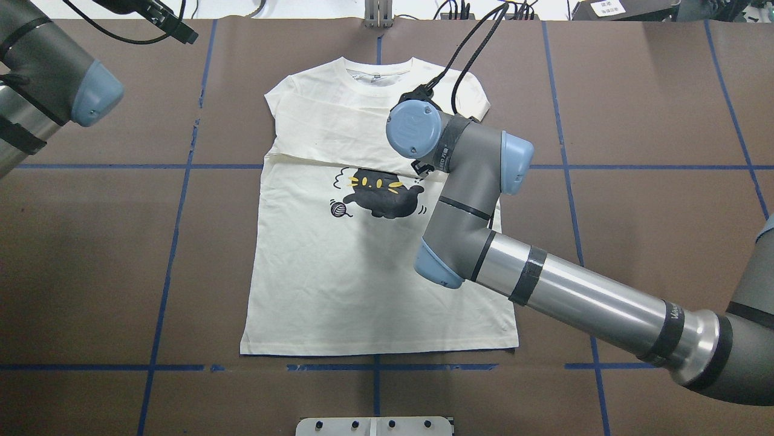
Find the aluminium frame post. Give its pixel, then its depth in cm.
(378, 13), 99.1 cm
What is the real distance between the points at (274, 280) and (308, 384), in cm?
20.0
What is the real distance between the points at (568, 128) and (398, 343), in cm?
59.4
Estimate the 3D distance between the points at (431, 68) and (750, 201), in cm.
73.5
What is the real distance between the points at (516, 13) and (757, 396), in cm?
100.5
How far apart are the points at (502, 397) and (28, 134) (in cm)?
78.2
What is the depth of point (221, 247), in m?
0.830
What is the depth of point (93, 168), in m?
0.891
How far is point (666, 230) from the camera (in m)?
0.857
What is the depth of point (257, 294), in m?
0.793
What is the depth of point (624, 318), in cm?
49.3
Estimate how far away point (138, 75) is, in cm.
97.6
